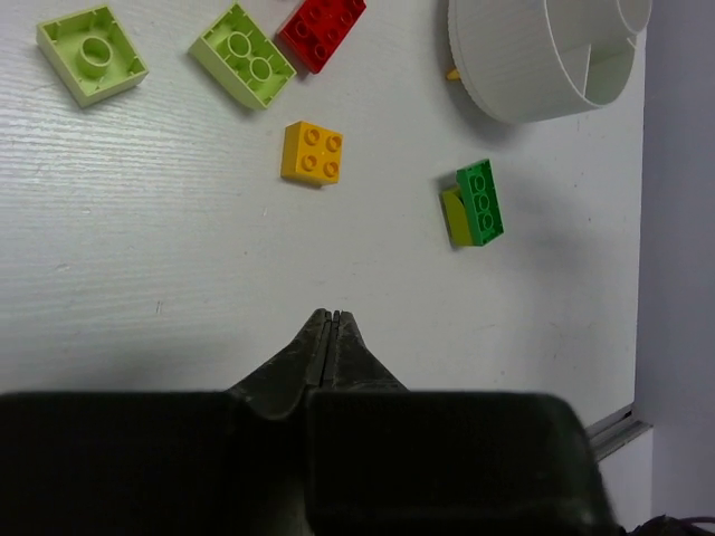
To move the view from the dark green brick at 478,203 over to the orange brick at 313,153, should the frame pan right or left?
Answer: Left
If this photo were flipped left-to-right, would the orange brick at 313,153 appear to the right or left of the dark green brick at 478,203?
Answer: Right
